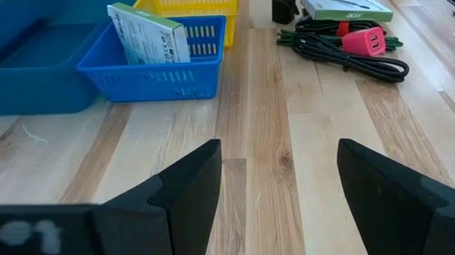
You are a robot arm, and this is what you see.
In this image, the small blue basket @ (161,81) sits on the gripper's left.
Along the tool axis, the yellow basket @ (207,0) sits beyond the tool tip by 40.8 cm.
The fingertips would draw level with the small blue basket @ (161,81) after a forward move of 20.6 cm.
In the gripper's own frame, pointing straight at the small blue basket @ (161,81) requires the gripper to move down.
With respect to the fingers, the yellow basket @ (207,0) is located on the left.
